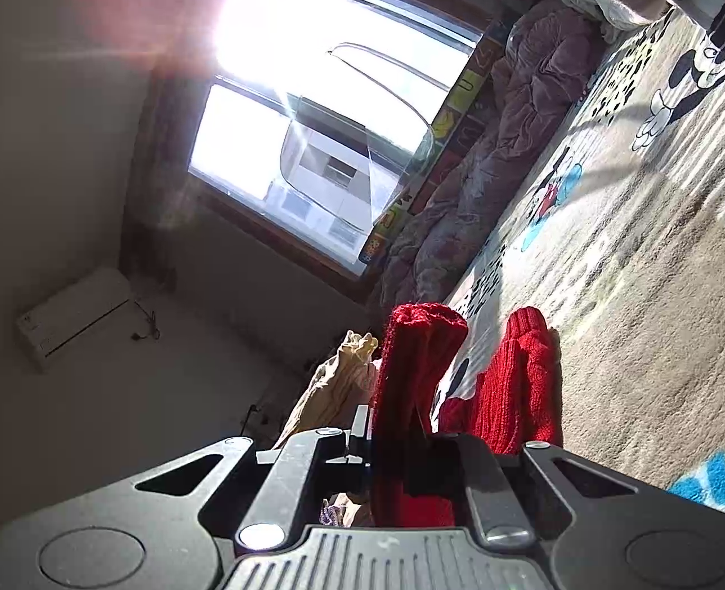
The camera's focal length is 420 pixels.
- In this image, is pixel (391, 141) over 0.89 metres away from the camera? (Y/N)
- Y
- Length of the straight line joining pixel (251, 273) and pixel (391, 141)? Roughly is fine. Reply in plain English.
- The vector from pixel (251, 273) to pixel (391, 141) has a length of 1.1 metres.
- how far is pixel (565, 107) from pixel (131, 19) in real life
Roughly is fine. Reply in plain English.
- In the real scene, pixel (131, 19) and pixel (565, 107) are separated by 2.0 metres, point to point.
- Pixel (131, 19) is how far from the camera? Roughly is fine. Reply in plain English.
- Pixel (131, 19) sits 1.5 metres from the camera.
